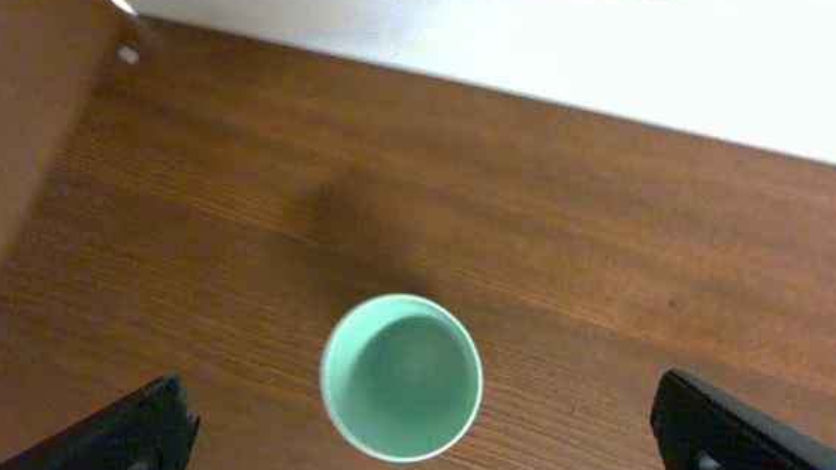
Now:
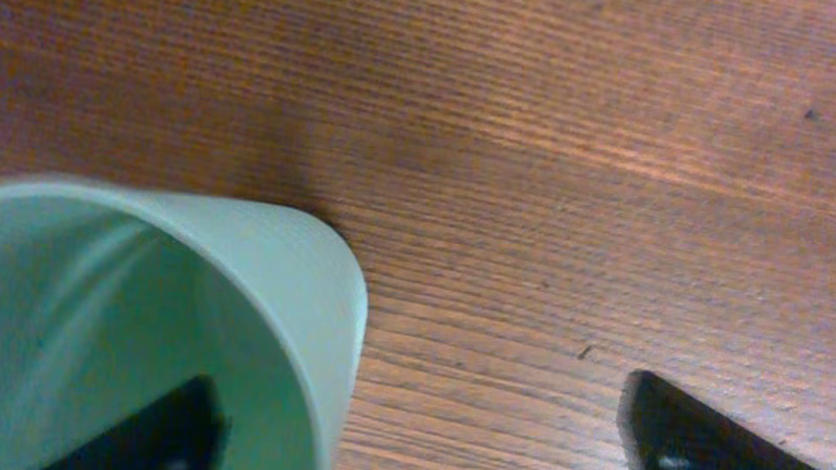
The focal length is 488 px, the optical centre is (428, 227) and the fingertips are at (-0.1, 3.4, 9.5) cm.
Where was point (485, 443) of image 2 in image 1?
[519, 460]
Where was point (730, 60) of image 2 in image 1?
[634, 276]
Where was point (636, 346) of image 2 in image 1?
[598, 411]
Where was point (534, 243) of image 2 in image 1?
[546, 353]
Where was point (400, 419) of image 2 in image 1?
[474, 443]
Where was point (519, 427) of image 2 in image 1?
[537, 452]
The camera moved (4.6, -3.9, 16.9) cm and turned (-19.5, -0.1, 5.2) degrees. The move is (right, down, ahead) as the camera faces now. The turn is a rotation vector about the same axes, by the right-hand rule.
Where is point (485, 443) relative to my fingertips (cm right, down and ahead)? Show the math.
In image 1: (519, 460)
Lens distortion: small
Corrected for the turn = (519, 460) rotated by (19.5, 0.1, -5.2) degrees = (523, 271)
Parallax in y = 271 - 443 = -172 px
Pixels from centre = 271 - 227 = 44 px
Depth = (focal length × move down - pixels from centre × move ahead) / parallax = (488 × (-3.9) - 44 × 16.9) / (-172) = (-1903.2 - 743.6) / (-172) = -2646.8 / (-172) = 15.4 cm
Right of the camera = (x - centre x) × depth / focal length = (485 - 428) × 15.4 / 488 = 1.8 cm
Down from the camera = (y - centre y) × depth / focal length = (443 - 227) × 15.4 / 488 = 6.8 cm
From the fingertips = (right, down, depth) - fingertips = (1.8, 6.8, 15.4) - (-0.1, 3.4, 9.5) = (1.9, 3.4, 5.9) cm
If I closed now, would that point be between the fingertips? no
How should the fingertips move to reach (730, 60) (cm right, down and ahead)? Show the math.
In image 1: (634, 276)
Lens distortion: small
Corrected for the turn = (634, 276) rotated by (19.5, 0.1, -5.2) degrees = (637, 88)
Parallax in x = 637 - 730 = -93 px
Pixels from centre = 637 - 428 = 209 px
Depth = (focal length × move right - pixels from centre × move ahead) / parallax = (488 × 4.6 - 209 × 16.9) / (-93) = (2244.8 - 3532.1) / (-93) = -1287.3 / (-93) = 13.8 cm
Right of the camera = (x - centre x) × depth / focal length = (730 - 428) × 13.8 / 488 = 8.5 cm
Down from the camera = (y - centre y) × depth / focal length = (60 - 227) × 13.8 / 488 = -4.7 cm
From the fingertips = (right, down, depth) - fingertips = (8.5, -4.7, 13.8) - (-0.1, 3.4, 9.5) = (8.6, -8.1, 4.3) cm
If I closed now, would that point be between the fingertips? no
